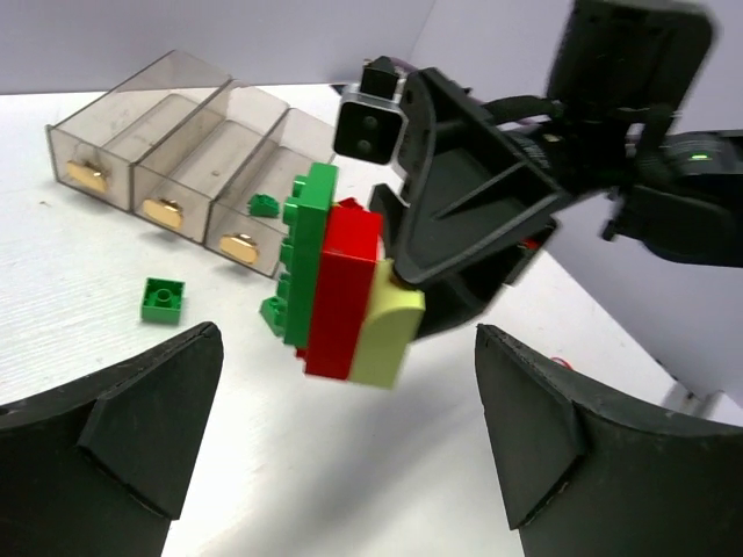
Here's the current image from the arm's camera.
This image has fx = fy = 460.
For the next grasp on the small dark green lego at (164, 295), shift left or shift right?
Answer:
left
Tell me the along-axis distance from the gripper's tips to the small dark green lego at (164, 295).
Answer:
16.2 cm
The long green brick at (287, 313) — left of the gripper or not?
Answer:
yes
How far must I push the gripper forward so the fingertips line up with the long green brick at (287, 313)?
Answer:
1.4 cm
